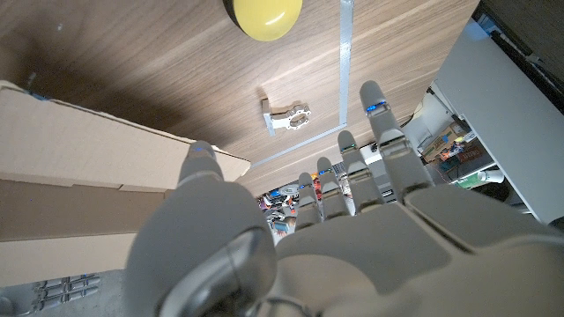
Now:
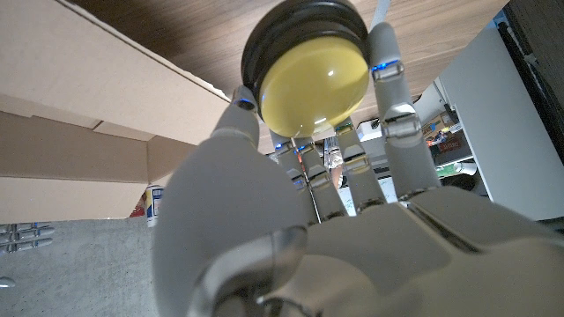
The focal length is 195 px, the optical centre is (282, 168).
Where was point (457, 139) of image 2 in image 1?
[476, 147]
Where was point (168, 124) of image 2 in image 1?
[175, 179]
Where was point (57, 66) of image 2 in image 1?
[88, 152]
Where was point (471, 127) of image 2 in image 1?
[485, 133]
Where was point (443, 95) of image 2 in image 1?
[448, 106]
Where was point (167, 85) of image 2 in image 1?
[170, 150]
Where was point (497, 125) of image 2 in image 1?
[514, 127]
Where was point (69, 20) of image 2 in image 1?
[96, 122]
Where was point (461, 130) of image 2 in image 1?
[476, 138]
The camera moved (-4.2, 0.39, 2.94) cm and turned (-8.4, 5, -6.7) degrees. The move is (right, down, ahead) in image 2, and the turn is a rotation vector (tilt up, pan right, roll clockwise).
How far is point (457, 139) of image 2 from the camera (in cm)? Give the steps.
Same point in image 1: (476, 147)
Lens distortion: small
Corrected for the turn = (476, 147) rotated by (8.4, -5, 6.7) degrees = (450, 141)
Parallax in x = 450 - 457 = -7 px, too small to triangulate
Estimated depth ≈ 181.1 cm
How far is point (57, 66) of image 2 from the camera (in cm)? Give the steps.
Same point in image 1: (88, 152)
Lens distortion: small, but non-square pixels can throw off triangulation
Estimated depth ≈ 15.3 cm
